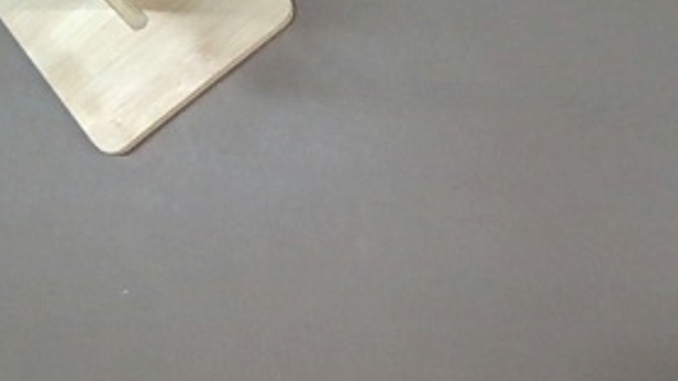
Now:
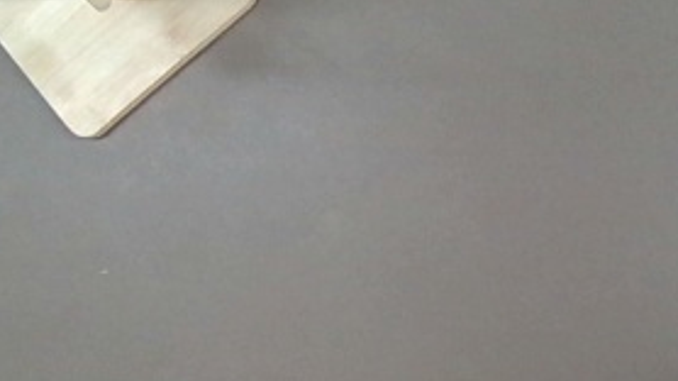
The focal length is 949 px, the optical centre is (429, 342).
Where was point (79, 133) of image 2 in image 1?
[104, 148]
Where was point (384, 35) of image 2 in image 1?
[423, 58]
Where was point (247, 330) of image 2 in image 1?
[270, 358]
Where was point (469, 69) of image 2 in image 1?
[510, 96]
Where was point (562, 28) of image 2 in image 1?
[607, 56]
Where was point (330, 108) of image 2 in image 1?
[364, 131]
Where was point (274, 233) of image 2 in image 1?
[302, 258]
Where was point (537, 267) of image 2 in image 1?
[573, 302]
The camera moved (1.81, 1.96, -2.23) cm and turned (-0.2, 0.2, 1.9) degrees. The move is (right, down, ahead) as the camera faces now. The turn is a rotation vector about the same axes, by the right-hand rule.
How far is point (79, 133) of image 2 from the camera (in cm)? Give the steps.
Same point in image 1: (104, 148)
Lens distortion: small
Without the rotation = (104, 148) rotated by (0.2, -0.2, -1.9) degrees = (94, 155)
Shift in y = 155 - 133 = 22 px
Pixels from centre = 155 - 342 = -187 px
Depth = (focal length * move down - pixels from centre * move ahead) / shift = (949 * 1.96 - (-187) * (-2.23)) / 22 = (1860.04 - 417.01) / 22 = 1443.03 / 22 = 65.6 cm
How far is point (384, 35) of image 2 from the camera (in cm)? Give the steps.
Same point in image 1: (423, 58)
Lens distortion: small
Without the rotation = (423, 58) rotated by (0.2, -0.2, -1.9) degrees = (410, 55)
Shift in x = 410 - 384 = 26 px
Pixels from centre = 410 - 429 = -19 px
Depth = (focal length * move right - pixels from centre * move ahead) / shift = (949 * 1.81 - (-19) * (-2.23)) / 26 = (1717.69 - 42.37) / 26 = 1675.32 / 26 = 64.4 cm
